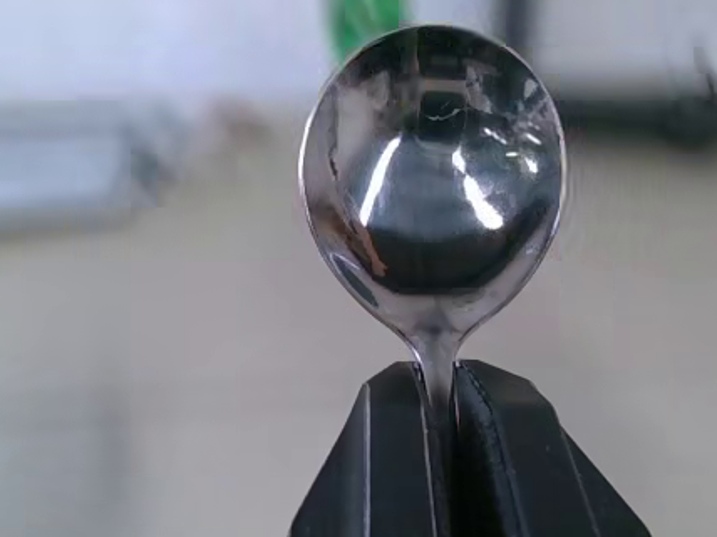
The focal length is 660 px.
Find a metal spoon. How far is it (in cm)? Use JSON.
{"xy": [433, 148], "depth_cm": 10.8}
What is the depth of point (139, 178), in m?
0.504
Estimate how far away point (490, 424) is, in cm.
7.3
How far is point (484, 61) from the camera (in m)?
0.108
